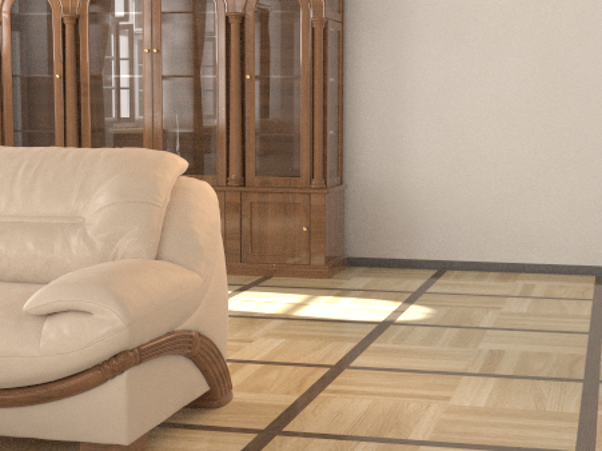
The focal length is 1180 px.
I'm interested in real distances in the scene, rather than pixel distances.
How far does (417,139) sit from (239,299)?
1865 millimetres

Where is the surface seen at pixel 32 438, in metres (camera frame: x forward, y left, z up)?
(3.76, 0.85, -0.67)

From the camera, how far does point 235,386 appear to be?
4.46 m

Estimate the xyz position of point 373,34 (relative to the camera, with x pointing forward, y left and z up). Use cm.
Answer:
(764, -47, 123)

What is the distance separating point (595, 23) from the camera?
23.9 ft

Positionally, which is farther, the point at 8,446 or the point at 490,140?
the point at 490,140

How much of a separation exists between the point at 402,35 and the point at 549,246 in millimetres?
1643

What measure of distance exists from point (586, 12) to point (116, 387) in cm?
486

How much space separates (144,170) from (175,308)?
1.92 ft

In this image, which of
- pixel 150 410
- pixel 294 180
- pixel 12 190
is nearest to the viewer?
pixel 150 410

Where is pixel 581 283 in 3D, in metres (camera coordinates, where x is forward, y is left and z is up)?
(7.07, -1.69, -0.35)

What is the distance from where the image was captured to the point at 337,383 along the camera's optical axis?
14.8ft

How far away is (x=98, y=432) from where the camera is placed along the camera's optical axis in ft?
11.2

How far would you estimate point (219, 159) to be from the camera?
291 inches

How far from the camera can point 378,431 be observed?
12.6 feet

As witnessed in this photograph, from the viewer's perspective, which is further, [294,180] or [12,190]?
[294,180]

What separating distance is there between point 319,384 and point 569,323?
70.3 inches

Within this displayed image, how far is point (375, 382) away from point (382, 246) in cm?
328

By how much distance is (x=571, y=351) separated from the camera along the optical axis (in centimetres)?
508

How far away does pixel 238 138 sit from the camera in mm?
7325

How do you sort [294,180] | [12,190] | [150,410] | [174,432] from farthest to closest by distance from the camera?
1. [294,180]
2. [12,190]
3. [174,432]
4. [150,410]

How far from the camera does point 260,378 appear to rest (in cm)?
459

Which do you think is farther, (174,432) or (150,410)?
(174,432)
